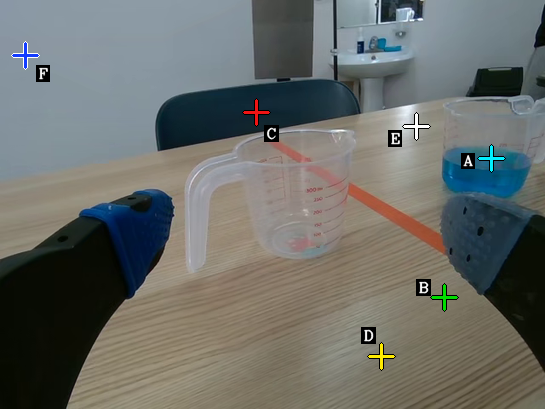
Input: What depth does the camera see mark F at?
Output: Roughly 1192 millimeters.
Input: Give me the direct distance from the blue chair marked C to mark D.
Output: Around 623 millimeters, point to point.
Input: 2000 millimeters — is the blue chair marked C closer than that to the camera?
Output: Yes.
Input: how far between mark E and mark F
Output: About 1356 millimeters, straight-line.
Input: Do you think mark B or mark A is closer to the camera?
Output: It's mark B.
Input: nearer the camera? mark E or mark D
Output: That's mark D.
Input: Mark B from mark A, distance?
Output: That's roughly 164 millimeters.
